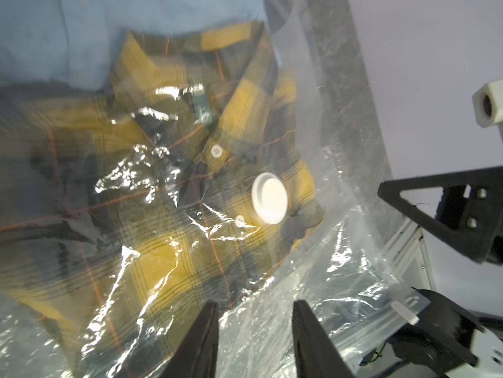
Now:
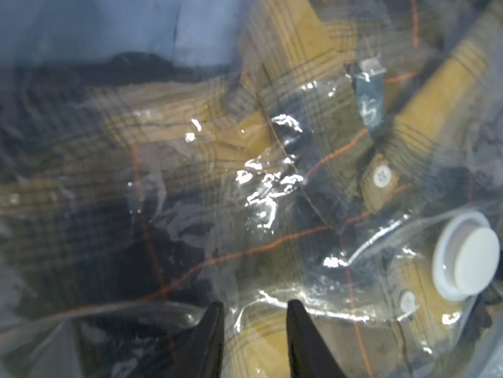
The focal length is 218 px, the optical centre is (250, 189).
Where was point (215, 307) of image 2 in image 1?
on the gripper
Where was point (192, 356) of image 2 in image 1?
on the gripper
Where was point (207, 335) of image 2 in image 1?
on the gripper
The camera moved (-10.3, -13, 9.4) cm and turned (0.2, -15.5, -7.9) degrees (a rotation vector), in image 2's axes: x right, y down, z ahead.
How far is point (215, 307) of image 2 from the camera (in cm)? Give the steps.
Match in image 1: it moves with the camera, so can't triangulate
Estimated depth ≈ 8.6 cm
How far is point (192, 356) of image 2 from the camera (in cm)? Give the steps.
Match in image 1: it moves with the camera, so can't triangulate
Estimated depth ≈ 6.4 cm
